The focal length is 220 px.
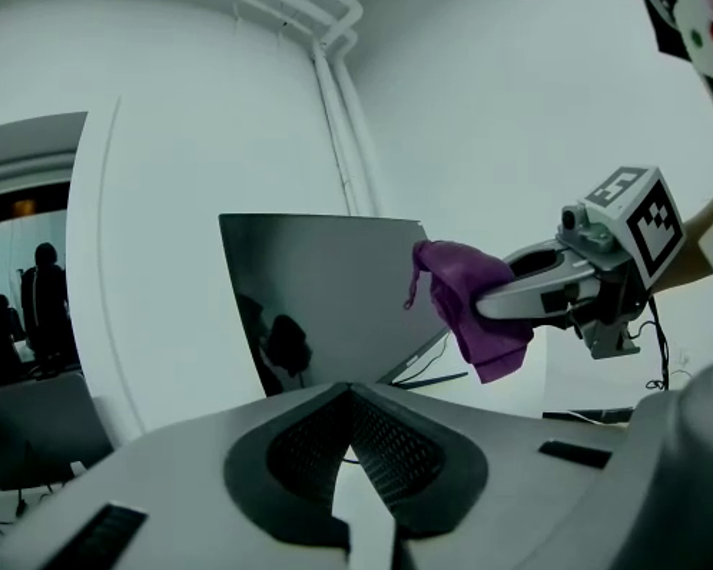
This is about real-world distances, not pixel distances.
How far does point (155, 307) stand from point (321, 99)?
1.430 m

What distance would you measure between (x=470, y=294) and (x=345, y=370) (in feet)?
0.866

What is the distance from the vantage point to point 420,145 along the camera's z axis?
106.0 centimetres

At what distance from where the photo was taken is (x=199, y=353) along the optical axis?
21.16 inches

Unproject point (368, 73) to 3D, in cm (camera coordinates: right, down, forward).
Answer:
(9.0, -150.1, 114.5)

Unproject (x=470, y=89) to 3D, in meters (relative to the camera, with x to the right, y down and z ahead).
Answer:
(0.643, -1.087, 0.859)

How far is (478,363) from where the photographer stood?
172mm

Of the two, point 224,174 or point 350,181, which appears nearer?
point 224,174

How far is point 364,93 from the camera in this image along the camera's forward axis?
1184mm

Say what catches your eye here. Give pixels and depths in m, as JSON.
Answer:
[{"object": "monitor", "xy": [328, 290], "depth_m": 0.399}]

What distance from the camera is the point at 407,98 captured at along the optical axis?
41.25 inches

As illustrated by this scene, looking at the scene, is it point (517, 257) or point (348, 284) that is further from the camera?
point (348, 284)

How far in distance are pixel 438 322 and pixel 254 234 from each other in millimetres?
520

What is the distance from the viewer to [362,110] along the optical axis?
3.955 feet

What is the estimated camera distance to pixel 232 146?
691 mm

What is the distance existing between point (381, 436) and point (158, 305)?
69.0 cm

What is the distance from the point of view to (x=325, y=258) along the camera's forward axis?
0.418m

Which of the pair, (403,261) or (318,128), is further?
(318,128)
